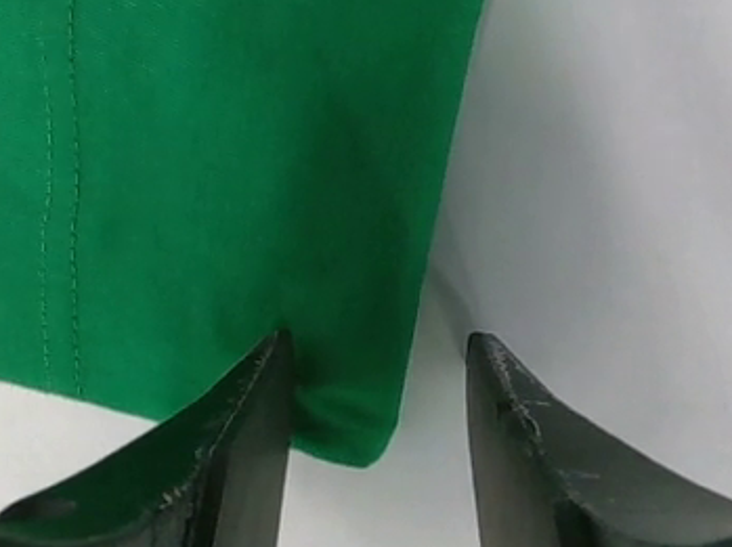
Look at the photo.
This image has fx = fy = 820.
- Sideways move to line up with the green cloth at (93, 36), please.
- 2.1 in to the left.
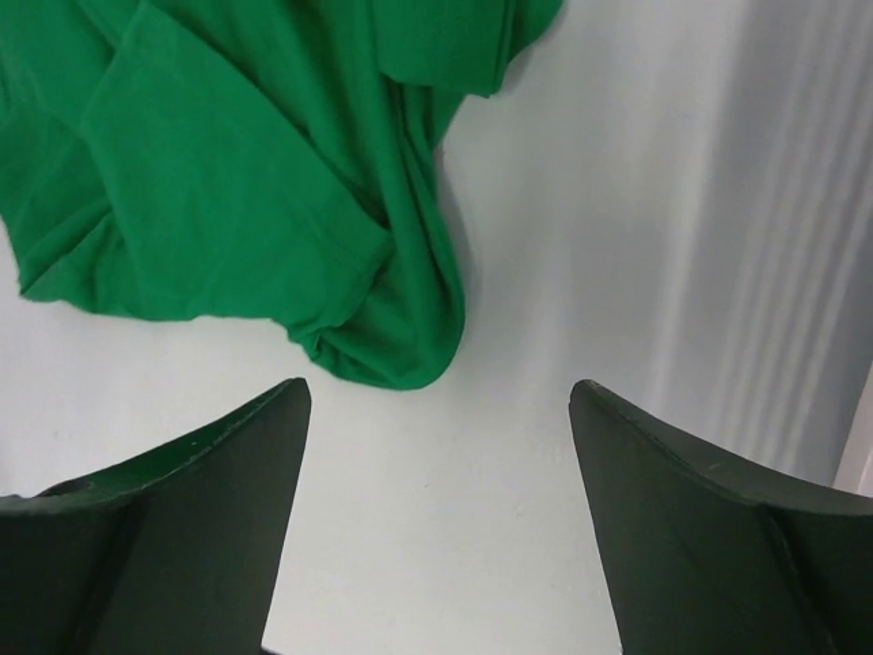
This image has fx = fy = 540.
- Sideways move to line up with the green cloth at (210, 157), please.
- 4.3 in to the left.
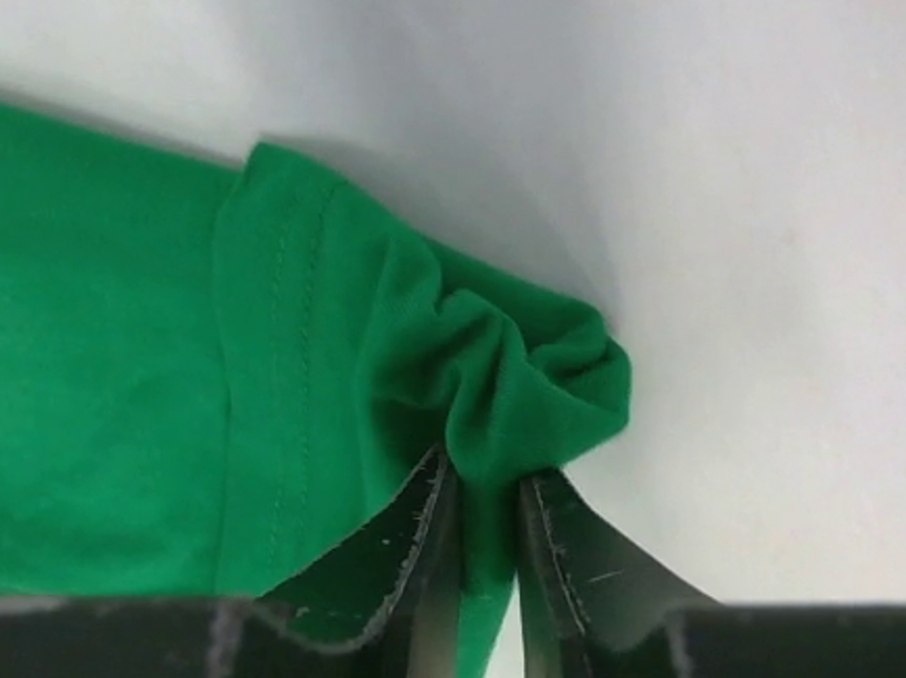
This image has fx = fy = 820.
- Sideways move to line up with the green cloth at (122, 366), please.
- 3.1 in to the left.
